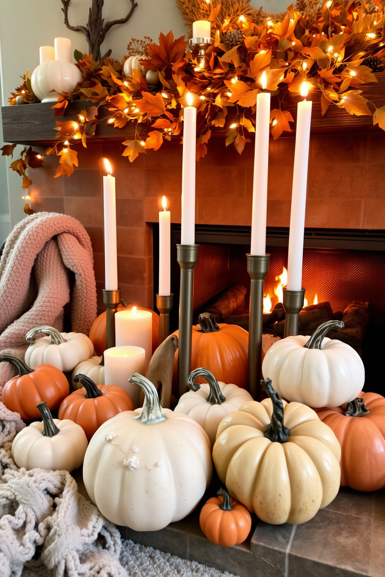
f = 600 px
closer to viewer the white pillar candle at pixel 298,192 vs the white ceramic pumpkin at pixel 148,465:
the white ceramic pumpkin
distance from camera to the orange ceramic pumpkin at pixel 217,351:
934 millimetres
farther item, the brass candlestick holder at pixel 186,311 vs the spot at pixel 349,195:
the spot at pixel 349,195
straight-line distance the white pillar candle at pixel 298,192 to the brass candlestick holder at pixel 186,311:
230 millimetres
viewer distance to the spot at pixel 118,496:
681 millimetres
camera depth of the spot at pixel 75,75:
1180 millimetres
